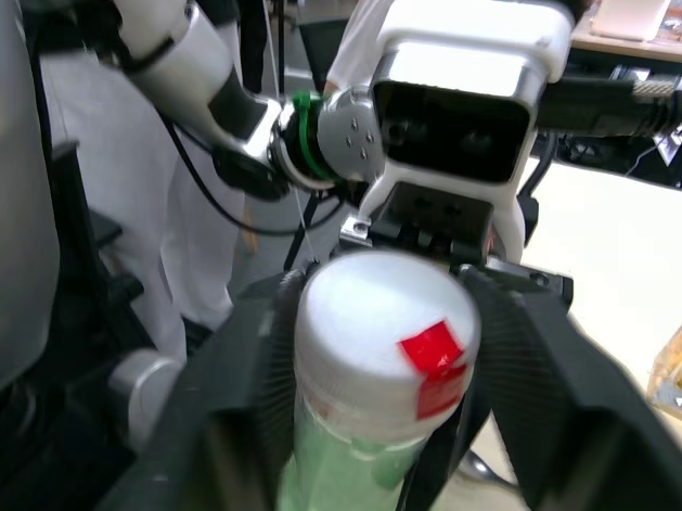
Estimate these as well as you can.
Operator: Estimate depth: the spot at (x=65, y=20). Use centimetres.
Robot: 22.8 cm.
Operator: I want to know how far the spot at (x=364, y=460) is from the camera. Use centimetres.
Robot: 9.0 cm.
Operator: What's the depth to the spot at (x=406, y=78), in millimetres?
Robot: 100 mm.
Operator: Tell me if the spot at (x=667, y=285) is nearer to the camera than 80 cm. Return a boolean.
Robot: True
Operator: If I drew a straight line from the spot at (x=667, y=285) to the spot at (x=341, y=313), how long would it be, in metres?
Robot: 0.447 m.
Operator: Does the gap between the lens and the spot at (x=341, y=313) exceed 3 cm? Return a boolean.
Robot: True
